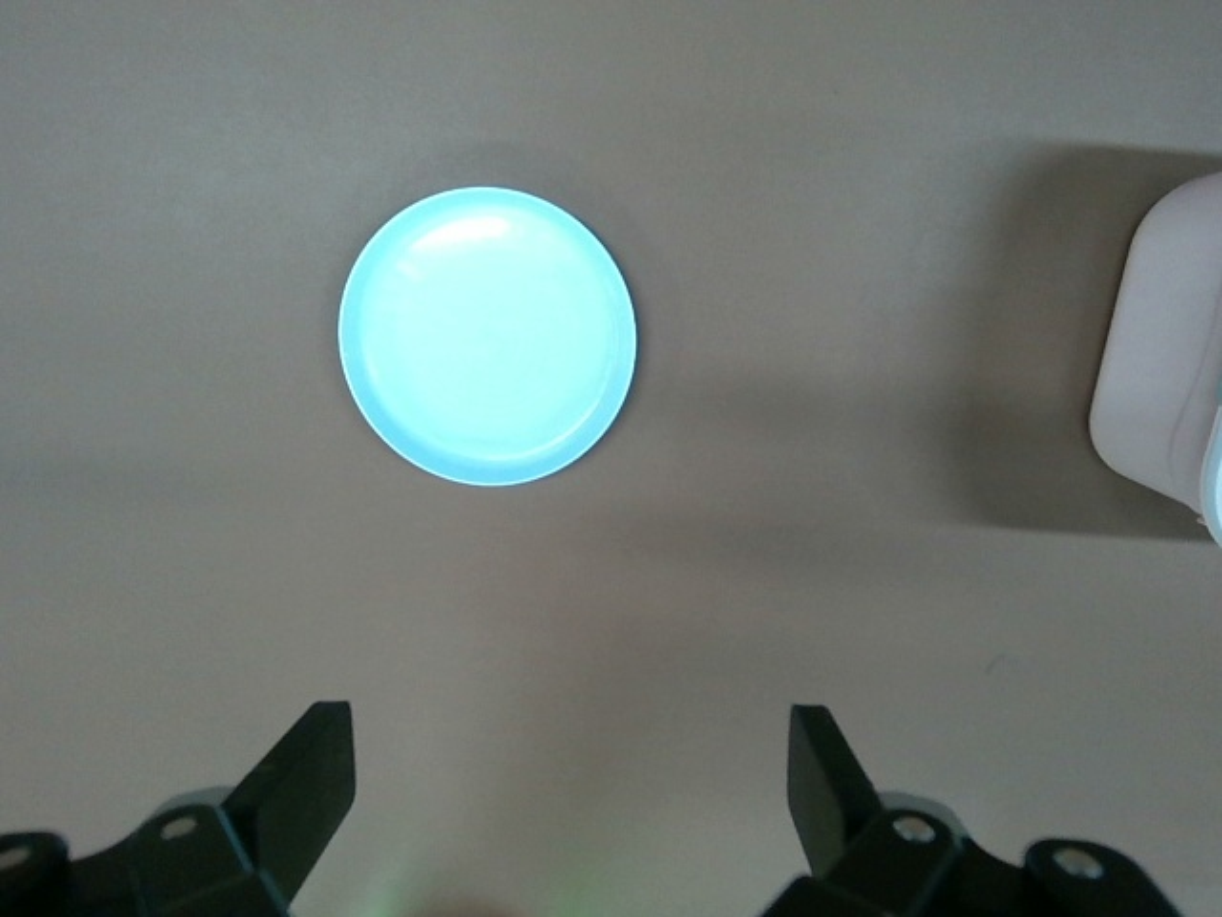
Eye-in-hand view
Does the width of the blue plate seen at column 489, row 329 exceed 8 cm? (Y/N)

Y

